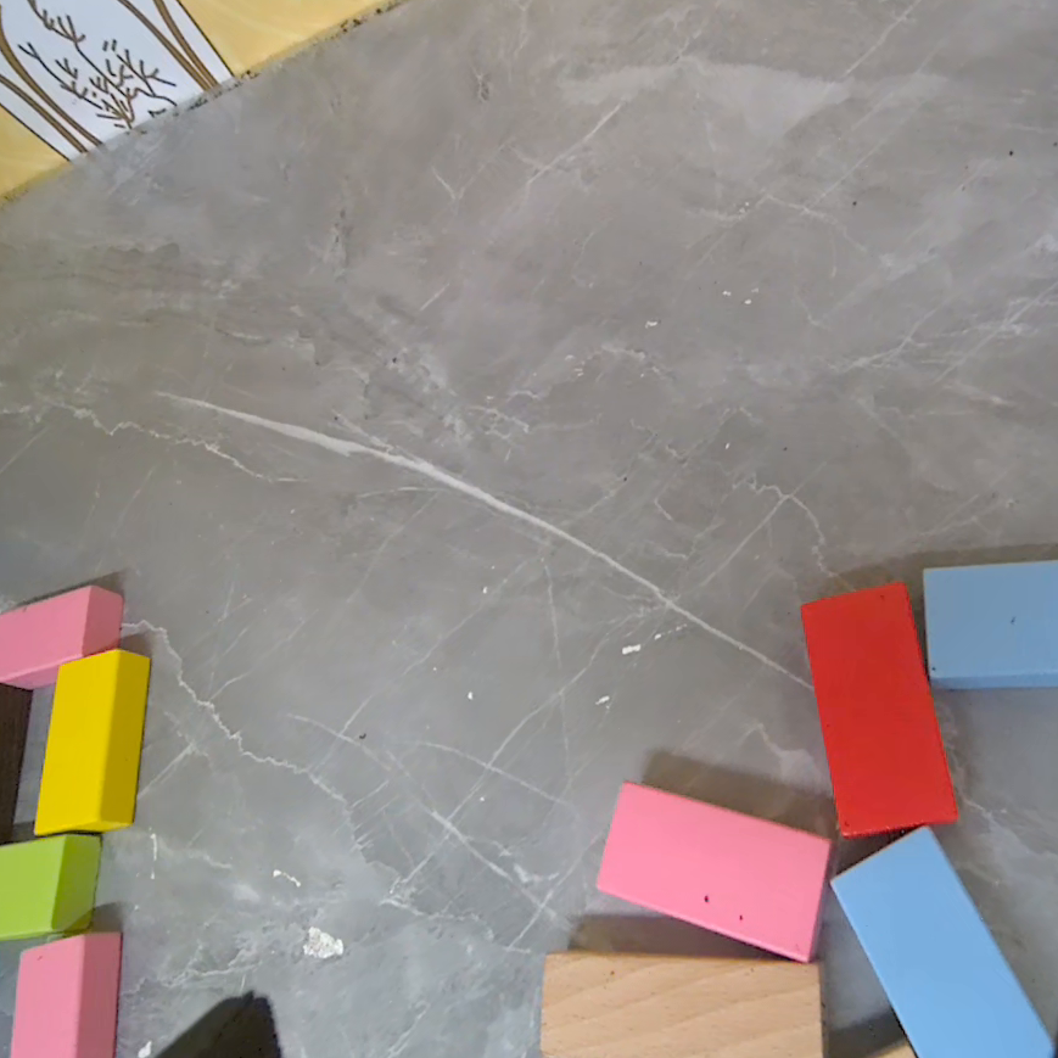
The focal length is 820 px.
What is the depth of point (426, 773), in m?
0.274
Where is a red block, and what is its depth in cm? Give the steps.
Position in the image: (894, 787)
Opposite edges: (820, 722), (932, 701)
Apparent size = √((932 − 820)² + (722 − 701)²) = 114 px
True size ≈ 2.9 cm
Depth = focal length × true size / apparent size = 820 × 2.9 / 114 = 20.9 cm
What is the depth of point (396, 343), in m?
0.345
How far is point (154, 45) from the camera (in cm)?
44.8
